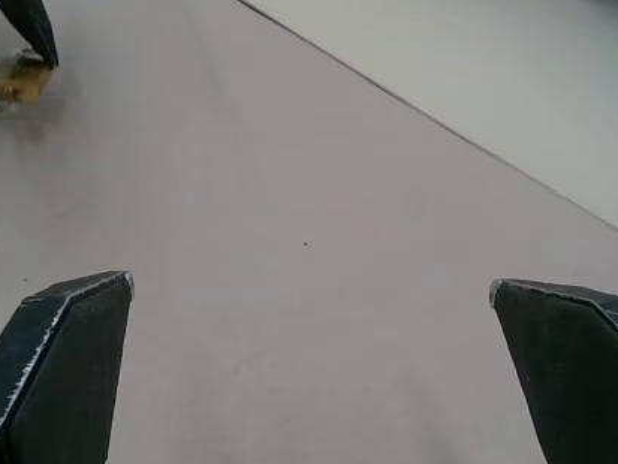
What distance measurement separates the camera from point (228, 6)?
0.36 m

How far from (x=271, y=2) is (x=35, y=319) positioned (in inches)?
13.23

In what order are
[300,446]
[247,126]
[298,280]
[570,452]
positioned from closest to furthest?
1. [570,452]
2. [300,446]
3. [298,280]
4. [247,126]

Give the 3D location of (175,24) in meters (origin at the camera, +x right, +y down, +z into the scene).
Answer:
(-0.075, -0.116, 0.335)

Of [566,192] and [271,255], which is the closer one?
[271,255]

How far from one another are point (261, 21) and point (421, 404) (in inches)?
9.56

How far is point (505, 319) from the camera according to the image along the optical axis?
0.332 feet

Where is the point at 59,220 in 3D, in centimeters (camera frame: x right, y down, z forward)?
(-10.0, -0.5, 23.3)

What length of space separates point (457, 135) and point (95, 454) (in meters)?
0.28

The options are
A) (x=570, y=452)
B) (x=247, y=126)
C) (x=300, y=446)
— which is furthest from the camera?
(x=247, y=126)

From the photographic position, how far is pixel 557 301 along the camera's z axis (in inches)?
3.38

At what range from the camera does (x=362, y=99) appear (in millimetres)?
325

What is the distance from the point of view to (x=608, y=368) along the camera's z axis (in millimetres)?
73

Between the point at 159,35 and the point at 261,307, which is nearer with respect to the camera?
the point at 261,307

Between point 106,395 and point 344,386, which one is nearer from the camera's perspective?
point 106,395

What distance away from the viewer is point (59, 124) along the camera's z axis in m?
0.26

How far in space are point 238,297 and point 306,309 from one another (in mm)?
26

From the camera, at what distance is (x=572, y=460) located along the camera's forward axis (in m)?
0.08

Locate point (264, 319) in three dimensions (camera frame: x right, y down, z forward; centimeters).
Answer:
(-1.7, 3.3, 22.3)

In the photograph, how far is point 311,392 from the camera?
0.680ft

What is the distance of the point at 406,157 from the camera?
0.30 meters

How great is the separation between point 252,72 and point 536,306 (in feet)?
0.84

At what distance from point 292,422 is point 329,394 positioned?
17 mm
